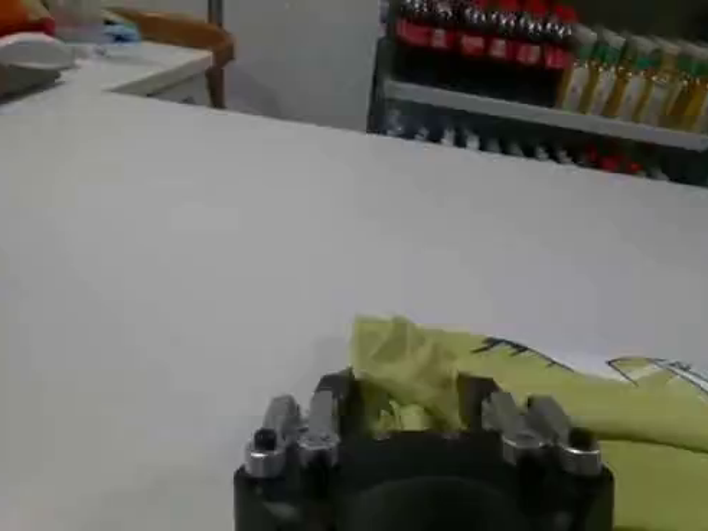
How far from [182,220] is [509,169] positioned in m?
0.37

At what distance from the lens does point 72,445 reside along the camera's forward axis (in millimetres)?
191

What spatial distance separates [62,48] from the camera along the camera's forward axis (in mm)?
685

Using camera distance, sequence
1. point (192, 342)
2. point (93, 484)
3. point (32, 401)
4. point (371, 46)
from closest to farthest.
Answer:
point (93, 484) → point (32, 401) → point (192, 342) → point (371, 46)

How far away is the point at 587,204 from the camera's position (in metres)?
0.48

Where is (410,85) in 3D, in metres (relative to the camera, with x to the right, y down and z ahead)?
(0.146, -0.460, 1.217)

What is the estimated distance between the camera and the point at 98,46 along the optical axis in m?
0.78

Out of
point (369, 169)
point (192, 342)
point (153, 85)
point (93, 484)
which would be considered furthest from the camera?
point (153, 85)

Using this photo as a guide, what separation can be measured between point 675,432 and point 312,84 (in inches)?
71.90

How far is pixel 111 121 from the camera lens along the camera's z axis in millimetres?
520

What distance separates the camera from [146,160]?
1.444 feet

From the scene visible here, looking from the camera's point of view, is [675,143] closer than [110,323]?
No

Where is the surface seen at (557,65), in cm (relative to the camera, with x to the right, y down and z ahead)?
(52.0, -51.0, 118.8)

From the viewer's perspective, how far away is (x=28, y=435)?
192 mm

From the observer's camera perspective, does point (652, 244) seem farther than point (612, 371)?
Yes

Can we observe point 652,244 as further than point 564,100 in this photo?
No

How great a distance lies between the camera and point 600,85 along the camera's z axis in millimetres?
1199

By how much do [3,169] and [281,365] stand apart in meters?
0.31

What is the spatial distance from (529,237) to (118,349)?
12.54 inches

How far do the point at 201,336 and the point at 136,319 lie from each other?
0.04m

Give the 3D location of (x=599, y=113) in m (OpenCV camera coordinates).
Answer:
(0.656, -0.406, 1.235)

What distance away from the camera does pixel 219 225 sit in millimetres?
355

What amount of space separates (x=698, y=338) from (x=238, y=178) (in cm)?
37.9
